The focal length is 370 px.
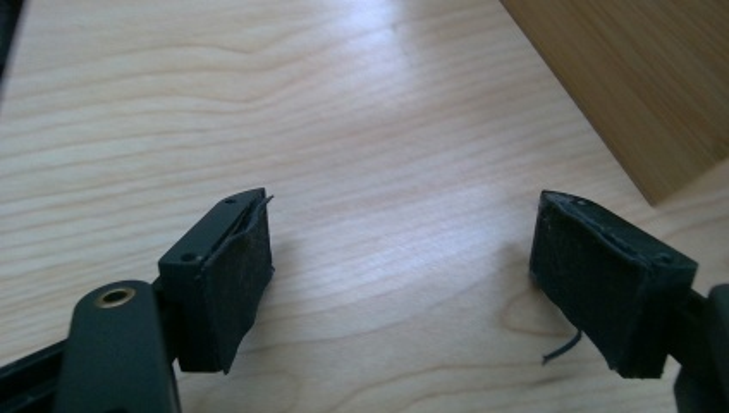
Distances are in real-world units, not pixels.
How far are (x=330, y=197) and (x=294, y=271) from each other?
25 millimetres

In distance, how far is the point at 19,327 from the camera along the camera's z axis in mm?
101

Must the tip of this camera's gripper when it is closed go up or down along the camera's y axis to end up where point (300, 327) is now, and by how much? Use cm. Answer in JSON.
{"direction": "down", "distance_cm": 3.0}

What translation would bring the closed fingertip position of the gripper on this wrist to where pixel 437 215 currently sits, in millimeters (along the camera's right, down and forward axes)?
(12, 1, 0)

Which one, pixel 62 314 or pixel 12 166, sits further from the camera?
pixel 12 166

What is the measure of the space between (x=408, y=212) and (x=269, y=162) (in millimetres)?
48

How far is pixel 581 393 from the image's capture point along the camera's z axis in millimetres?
89

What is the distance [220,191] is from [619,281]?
10.5 centimetres

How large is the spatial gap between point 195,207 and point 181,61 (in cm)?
6.5

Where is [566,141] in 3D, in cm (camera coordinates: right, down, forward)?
(6.6, -2.1, 12.2)

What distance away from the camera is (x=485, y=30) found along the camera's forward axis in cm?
14.6

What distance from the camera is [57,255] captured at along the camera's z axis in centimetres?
11.0

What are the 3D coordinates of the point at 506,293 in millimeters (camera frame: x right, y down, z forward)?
(38, 23, 101)

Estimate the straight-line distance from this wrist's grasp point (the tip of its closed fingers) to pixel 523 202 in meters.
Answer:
0.038

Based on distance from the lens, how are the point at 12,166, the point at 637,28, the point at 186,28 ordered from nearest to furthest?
the point at 637,28
the point at 12,166
the point at 186,28

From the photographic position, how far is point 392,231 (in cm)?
11.0

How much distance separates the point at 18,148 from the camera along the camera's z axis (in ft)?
0.416

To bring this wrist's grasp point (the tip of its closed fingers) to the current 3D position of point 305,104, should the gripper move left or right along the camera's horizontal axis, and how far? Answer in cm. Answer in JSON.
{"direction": "left", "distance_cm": 3.1}

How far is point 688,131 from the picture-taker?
0.094 meters

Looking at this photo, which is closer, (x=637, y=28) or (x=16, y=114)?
(x=637, y=28)

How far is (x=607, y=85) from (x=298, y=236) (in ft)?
0.345

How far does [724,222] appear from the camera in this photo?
10.8 centimetres

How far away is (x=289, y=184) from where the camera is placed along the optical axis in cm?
11.8

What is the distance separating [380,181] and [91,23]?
0.141 m

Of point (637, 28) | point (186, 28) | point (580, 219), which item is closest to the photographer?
point (580, 219)

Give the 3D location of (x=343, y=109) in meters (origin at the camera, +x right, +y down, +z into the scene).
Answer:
(-0.008, -0.034, 0.131)
